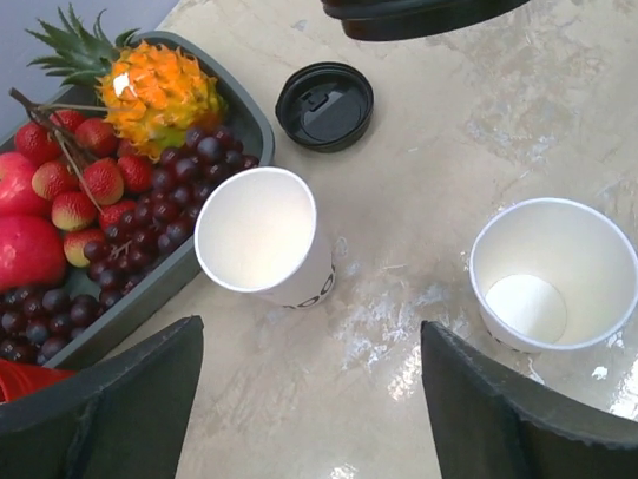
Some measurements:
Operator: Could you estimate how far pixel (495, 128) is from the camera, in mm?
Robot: Approx. 413 mm.
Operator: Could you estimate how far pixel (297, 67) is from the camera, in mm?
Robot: Approx. 500 mm.
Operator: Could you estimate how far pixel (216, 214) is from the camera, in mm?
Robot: Approx. 331 mm.
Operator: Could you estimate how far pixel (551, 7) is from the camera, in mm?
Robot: Approx. 446 mm.
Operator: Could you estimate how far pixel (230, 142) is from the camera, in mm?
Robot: Approx. 414 mm.
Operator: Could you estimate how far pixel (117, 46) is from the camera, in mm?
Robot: Approx. 459 mm.
